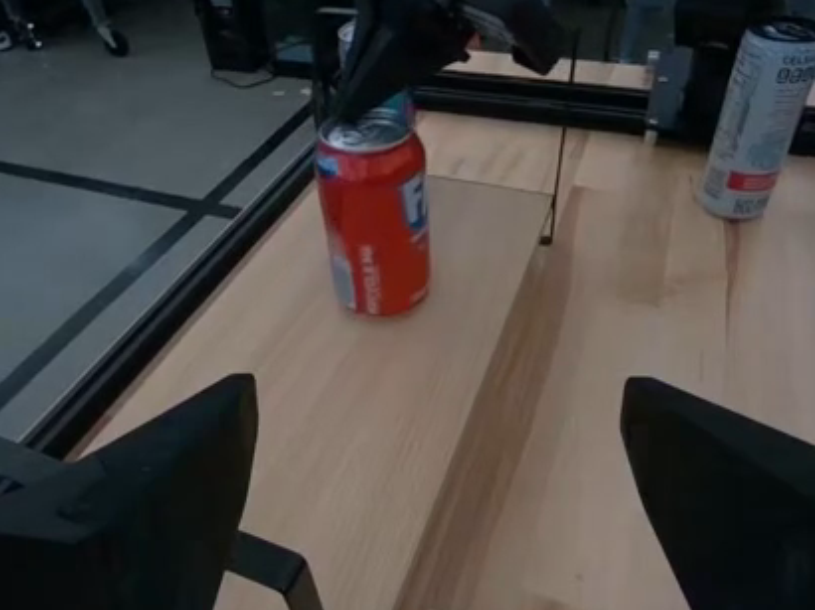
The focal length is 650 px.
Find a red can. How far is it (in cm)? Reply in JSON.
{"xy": [368, 157], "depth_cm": 35.9}
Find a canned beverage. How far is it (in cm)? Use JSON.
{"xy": [400, 104], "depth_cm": 38.8}
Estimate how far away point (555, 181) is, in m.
0.622
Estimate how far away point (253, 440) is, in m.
0.103
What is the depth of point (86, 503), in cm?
6.1
